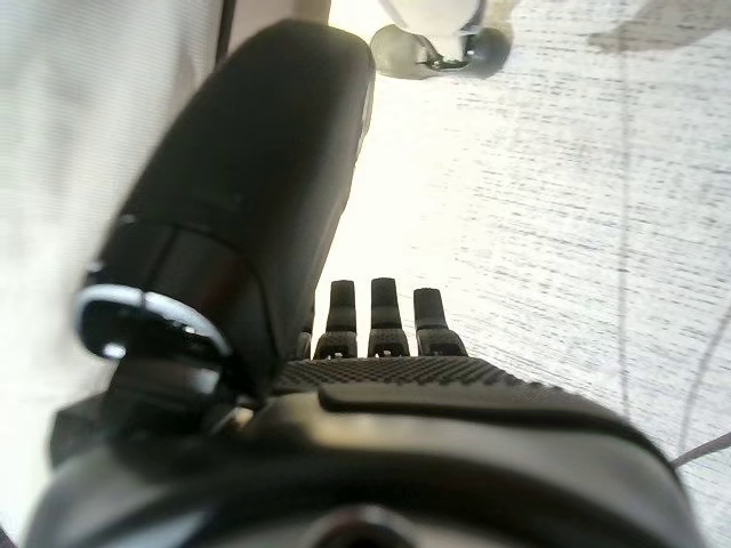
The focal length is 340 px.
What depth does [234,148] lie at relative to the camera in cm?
5.8

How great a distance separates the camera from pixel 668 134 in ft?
1.355

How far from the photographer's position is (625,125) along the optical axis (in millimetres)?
429

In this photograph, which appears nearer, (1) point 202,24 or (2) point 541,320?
(1) point 202,24

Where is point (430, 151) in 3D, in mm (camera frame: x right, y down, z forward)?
(144, -188, 538)

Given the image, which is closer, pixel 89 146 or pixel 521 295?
pixel 89 146

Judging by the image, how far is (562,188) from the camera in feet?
1.571

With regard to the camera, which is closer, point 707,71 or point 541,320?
point 707,71

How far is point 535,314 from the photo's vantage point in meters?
0.543

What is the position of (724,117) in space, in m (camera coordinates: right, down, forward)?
(0.444, -0.177, 0.385)

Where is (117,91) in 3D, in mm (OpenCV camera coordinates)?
(-243, -198, 381)

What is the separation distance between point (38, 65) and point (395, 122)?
444 millimetres

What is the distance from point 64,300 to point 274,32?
21.26 inches

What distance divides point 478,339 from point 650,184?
12.55 inches

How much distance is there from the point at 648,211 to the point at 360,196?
15.79 inches

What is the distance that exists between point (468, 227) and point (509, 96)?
187 millimetres

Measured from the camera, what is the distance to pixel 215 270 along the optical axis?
0.168 feet

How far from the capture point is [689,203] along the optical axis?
422mm

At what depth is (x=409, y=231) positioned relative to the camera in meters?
0.591

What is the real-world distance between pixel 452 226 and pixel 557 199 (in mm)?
144

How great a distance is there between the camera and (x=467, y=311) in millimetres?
589
